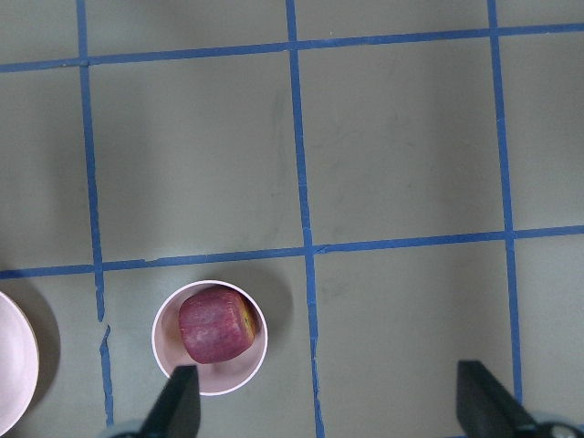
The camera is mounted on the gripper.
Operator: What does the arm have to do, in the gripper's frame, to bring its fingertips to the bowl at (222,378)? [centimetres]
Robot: Using the gripper's own axes, the move from the fingertips to the bowl at (222,378) is 9.2 cm left, 14.4 cm down and 28.5 cm forward.
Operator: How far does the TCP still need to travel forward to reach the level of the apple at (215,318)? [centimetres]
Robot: About 26.0 cm.
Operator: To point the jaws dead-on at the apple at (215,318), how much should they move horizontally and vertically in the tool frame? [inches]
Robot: It's 3.7 in left and 2.7 in down in the gripper's frame.
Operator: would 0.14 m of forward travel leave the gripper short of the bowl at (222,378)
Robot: Yes
